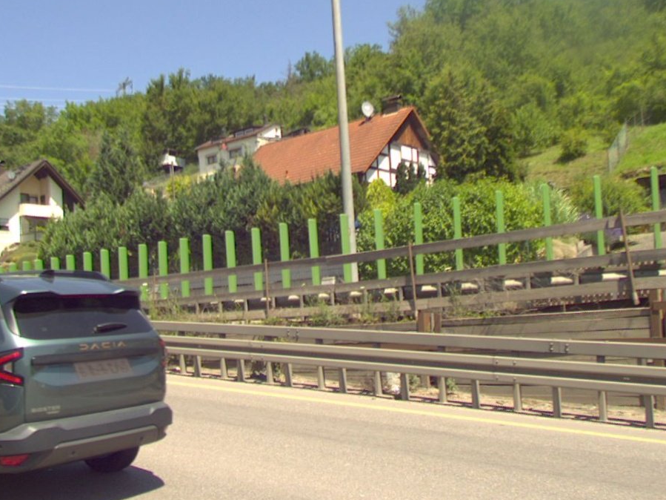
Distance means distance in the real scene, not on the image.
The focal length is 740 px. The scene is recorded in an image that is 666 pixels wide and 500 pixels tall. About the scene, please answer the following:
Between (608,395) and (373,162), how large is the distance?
2800 cm

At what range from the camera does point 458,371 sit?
32.1ft

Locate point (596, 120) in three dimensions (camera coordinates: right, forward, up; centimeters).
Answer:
(1797, 5480, 863)

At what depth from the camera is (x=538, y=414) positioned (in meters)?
9.41

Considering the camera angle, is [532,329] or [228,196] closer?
[532,329]

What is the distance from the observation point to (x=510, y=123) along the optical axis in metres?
31.8

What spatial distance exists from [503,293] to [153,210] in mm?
18303

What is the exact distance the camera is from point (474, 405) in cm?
990

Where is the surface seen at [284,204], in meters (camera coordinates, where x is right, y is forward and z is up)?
(-1.57, 22.91, 1.37)

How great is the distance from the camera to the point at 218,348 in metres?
3.68

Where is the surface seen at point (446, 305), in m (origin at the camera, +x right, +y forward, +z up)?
(1.62, 11.15, -0.80)

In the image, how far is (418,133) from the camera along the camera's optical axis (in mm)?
40885

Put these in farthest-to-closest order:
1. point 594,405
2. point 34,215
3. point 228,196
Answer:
point 34,215 > point 228,196 > point 594,405

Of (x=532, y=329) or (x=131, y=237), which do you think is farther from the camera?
(x=131, y=237)

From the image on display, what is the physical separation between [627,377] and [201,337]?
6.44 m

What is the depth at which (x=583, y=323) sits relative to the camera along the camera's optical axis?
9931mm

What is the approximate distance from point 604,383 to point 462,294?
9.59 ft

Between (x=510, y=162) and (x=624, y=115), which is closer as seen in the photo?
(x=510, y=162)

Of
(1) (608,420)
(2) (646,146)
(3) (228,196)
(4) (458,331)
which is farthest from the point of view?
(2) (646,146)

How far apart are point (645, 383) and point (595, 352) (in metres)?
0.67

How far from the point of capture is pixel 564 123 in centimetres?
5721

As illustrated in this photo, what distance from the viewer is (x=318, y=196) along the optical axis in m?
22.3

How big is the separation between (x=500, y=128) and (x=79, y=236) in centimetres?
1763
